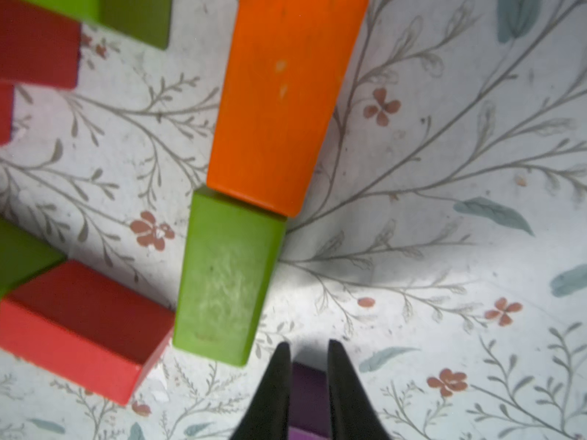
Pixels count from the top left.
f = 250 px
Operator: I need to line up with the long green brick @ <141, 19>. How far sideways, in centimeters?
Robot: left 5
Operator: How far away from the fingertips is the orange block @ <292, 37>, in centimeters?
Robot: 10
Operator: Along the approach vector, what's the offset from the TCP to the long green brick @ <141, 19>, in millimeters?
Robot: 27
